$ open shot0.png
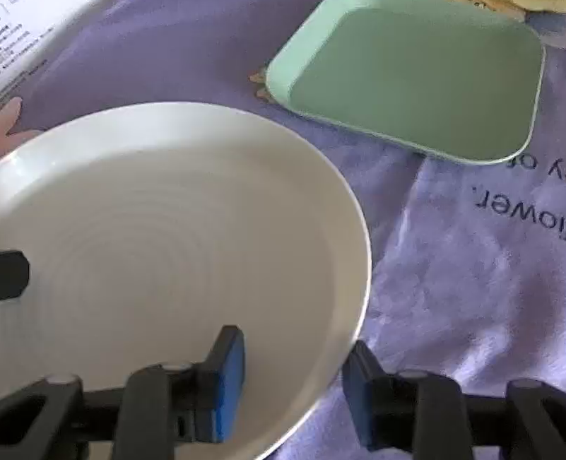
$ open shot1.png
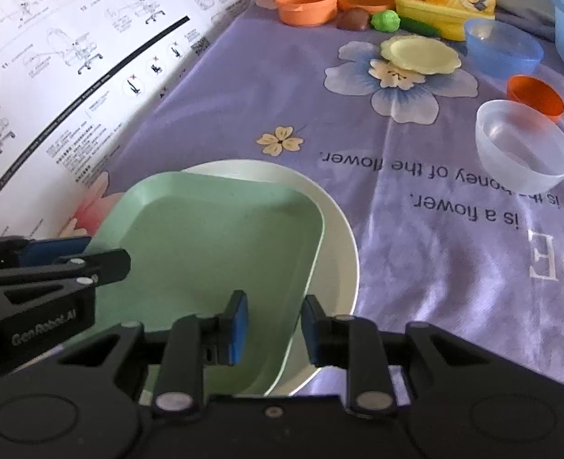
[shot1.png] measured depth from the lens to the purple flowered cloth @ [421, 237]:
220 mm
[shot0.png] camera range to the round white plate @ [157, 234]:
202 mm
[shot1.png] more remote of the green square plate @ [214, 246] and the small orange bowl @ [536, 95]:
the small orange bowl
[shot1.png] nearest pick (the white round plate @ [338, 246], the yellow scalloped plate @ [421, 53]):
the white round plate
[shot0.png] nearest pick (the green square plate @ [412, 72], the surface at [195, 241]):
the surface at [195, 241]
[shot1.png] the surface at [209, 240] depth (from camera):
196 mm
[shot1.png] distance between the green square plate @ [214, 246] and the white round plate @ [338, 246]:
72 mm
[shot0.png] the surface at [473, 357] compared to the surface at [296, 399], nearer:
the surface at [296, 399]
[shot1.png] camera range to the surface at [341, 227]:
202 mm
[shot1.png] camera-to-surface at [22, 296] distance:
95 mm
